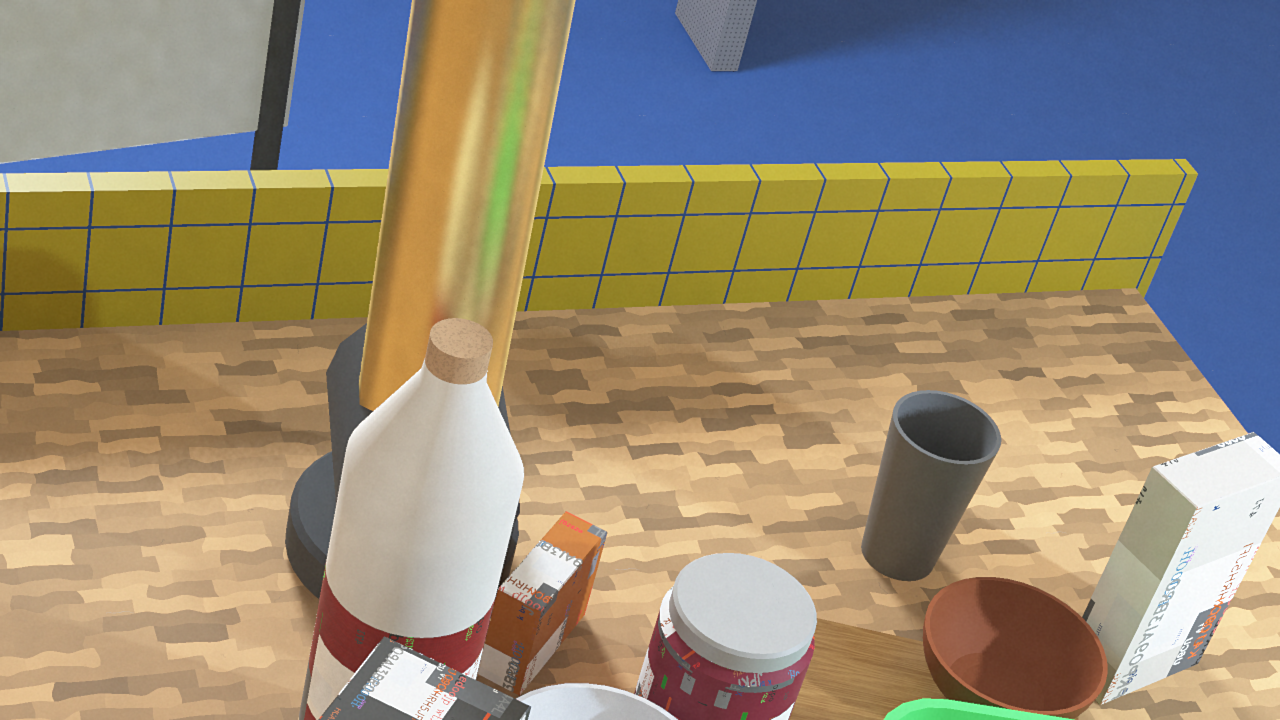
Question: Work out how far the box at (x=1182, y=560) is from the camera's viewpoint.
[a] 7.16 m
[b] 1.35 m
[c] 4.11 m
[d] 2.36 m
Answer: b

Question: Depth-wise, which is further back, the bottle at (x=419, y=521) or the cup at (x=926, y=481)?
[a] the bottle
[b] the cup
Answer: b

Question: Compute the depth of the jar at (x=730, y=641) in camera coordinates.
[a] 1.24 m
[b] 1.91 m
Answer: a

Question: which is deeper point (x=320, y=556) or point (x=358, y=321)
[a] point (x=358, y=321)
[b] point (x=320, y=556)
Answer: a

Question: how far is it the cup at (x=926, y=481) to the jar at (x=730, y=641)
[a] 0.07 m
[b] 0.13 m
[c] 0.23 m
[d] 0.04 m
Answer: c

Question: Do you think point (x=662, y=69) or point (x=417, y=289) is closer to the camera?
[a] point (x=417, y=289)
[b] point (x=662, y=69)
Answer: a

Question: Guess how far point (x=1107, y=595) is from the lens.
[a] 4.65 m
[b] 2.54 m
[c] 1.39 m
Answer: c

